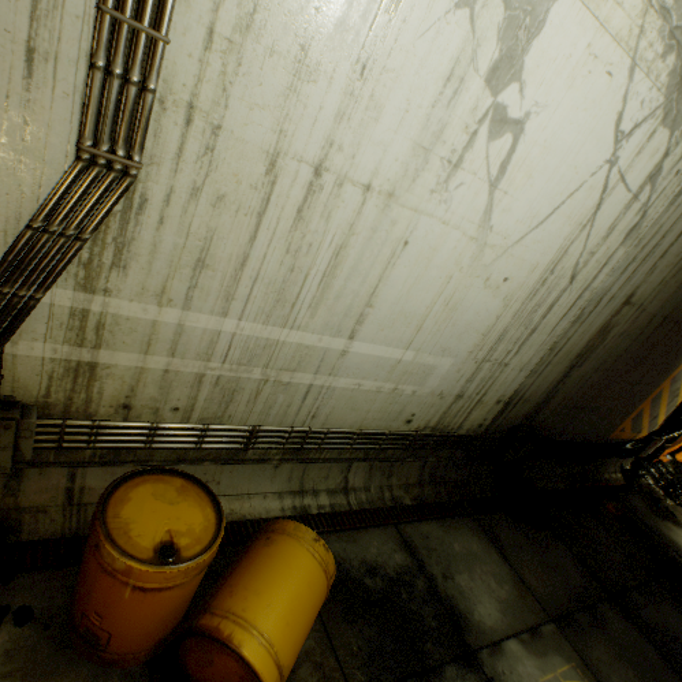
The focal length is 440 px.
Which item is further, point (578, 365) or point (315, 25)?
point (578, 365)

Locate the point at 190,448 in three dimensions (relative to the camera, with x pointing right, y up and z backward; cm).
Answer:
(-140, -101, -392)

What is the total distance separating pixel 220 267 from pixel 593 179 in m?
3.51

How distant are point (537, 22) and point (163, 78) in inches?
98.1

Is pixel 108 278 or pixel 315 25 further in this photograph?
pixel 108 278

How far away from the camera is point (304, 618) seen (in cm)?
302

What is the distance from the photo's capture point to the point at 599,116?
12.7ft

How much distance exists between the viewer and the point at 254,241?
123 inches

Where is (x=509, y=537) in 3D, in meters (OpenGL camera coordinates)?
(2.34, -2.77, -6.08)

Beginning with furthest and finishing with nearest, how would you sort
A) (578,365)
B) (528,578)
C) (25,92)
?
(578,365) > (528,578) > (25,92)

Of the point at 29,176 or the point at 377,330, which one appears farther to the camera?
the point at 377,330

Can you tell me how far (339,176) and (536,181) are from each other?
1.89 m

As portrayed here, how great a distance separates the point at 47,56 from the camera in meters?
2.12

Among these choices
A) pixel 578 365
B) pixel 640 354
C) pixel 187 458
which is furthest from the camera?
pixel 640 354

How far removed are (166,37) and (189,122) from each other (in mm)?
392

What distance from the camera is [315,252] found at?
339 centimetres

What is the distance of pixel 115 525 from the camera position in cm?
245

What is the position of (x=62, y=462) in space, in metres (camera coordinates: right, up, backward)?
(-2.31, -1.01, -3.42)

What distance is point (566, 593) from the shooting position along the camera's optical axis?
5.61 metres

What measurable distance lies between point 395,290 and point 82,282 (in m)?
2.47

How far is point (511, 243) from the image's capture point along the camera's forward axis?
4.30 metres

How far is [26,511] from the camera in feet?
10.9

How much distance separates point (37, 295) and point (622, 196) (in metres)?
5.16
